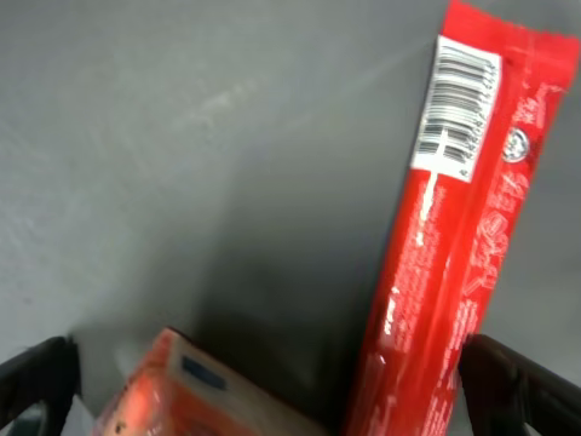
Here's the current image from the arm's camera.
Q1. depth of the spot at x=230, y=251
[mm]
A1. 101

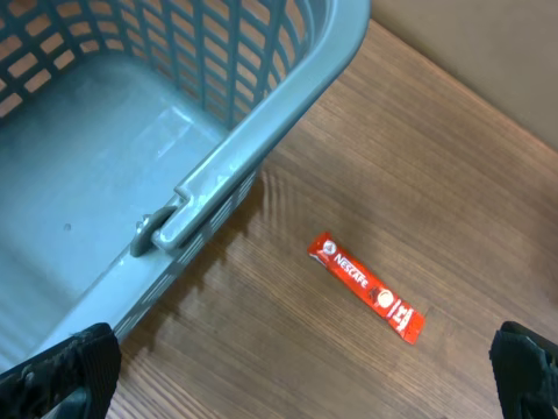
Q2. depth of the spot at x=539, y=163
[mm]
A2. 483

